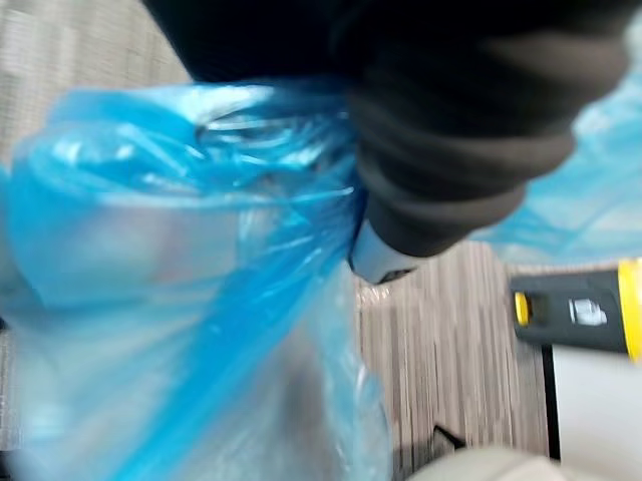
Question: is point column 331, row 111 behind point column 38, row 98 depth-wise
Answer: Nope

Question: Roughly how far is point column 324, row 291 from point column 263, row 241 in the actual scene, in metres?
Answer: 0.028 m

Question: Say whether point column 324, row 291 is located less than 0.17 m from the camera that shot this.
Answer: Yep

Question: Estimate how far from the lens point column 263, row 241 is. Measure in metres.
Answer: 0.093 m

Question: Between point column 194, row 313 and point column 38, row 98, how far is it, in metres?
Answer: 0.599 m

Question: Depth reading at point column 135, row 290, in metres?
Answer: 0.101 m

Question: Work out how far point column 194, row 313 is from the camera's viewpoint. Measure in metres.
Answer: 0.108 m

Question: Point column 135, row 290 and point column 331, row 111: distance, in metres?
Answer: 0.084 m

